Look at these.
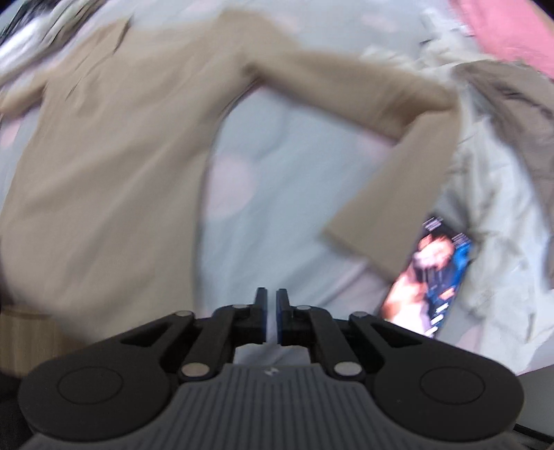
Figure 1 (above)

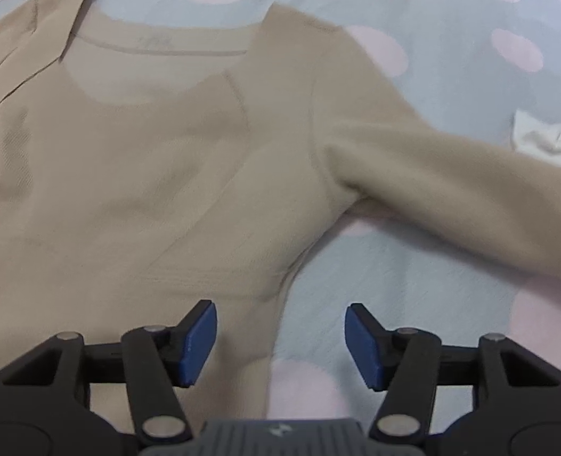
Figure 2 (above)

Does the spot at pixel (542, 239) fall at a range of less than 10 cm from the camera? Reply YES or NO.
NO
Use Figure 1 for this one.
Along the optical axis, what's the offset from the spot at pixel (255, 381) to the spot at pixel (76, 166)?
18.5 cm
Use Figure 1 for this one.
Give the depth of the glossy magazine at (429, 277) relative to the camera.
21.3 cm
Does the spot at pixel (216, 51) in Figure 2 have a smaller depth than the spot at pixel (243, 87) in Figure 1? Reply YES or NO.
NO
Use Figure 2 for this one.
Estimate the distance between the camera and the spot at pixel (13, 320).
19.6 cm
